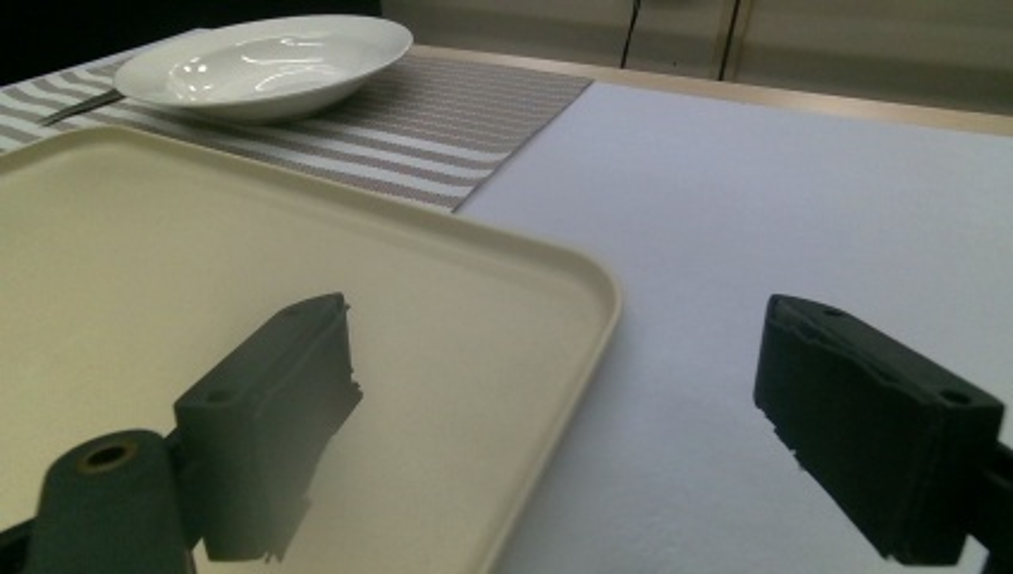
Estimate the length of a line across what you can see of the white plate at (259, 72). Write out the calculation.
Actual span ≈ 18.5 cm
Edges: (118, 86), (398, 58)
Span in pixels = √((398 - 118)² + (86 - 58)²) = 281 px
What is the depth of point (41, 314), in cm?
21.6
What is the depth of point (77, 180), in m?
0.30
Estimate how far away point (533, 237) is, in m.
0.22
